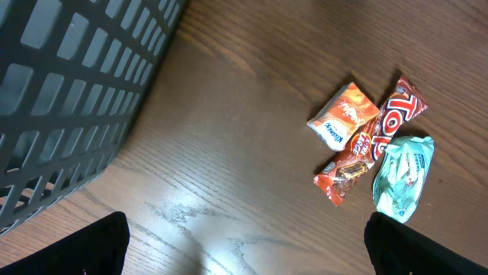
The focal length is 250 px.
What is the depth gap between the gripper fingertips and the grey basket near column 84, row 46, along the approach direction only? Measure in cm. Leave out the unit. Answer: 8.9
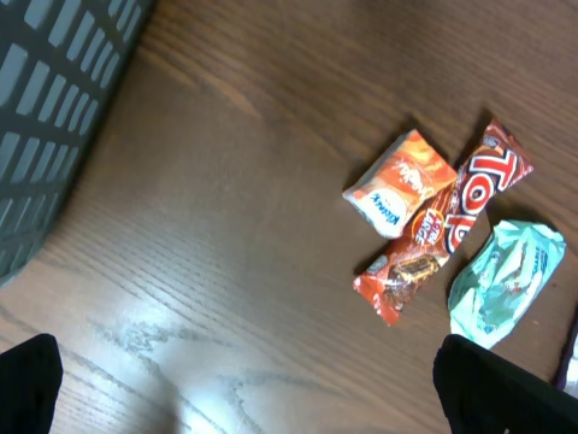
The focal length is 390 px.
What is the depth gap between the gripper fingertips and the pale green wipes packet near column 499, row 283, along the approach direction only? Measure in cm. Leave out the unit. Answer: 18.1
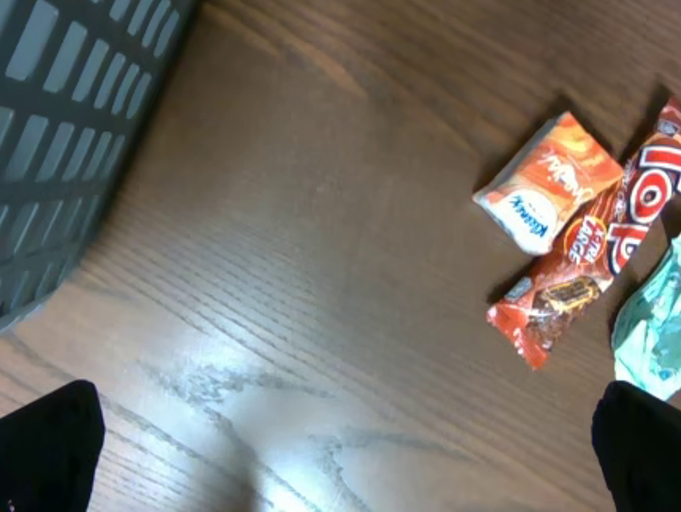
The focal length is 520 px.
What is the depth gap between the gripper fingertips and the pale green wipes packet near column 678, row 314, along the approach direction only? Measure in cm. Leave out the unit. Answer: 18.1
